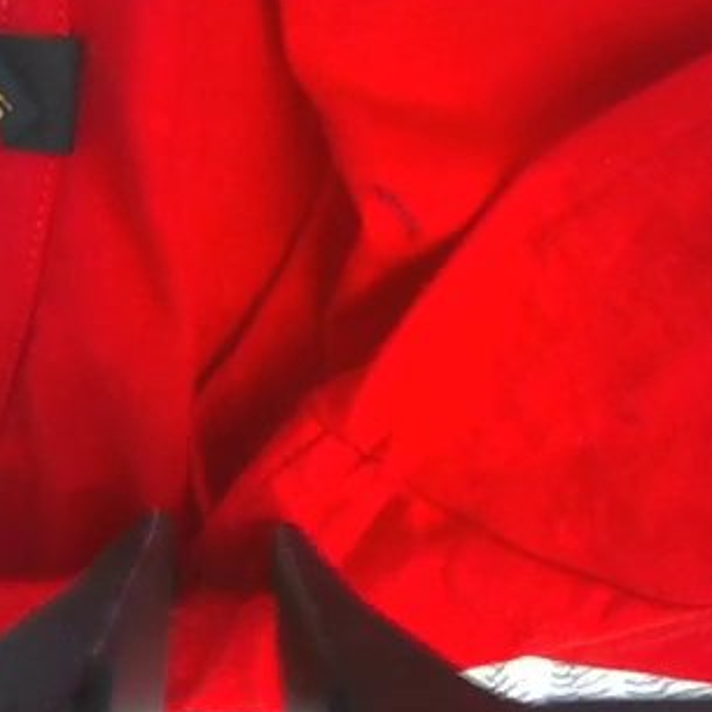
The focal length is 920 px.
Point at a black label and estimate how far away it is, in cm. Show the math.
Pixel: (15, 99)
Endpoints: (12, 151), (22, 35)
Size in the image = sqrt((22 - 12)**2 + (151 - 35)**2) = 116 px
True size ~ 1.6 cm
Depth = focal length * true size / size in the image = 920 * 1.6 / 116 = 12.7 cm
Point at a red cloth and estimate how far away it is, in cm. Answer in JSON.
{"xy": [547, 278], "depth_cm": 15.3}
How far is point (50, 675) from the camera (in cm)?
8.2
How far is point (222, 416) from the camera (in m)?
0.156
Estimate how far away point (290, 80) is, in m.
0.136
